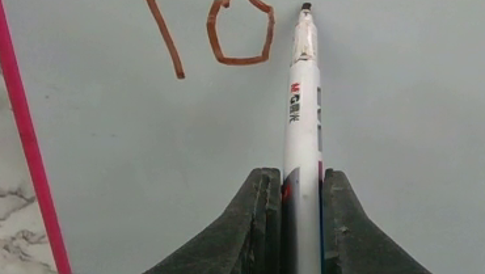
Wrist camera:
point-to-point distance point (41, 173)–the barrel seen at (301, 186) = 14.8 cm
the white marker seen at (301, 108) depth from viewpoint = 15.8 cm
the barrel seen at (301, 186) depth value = 13.0 cm
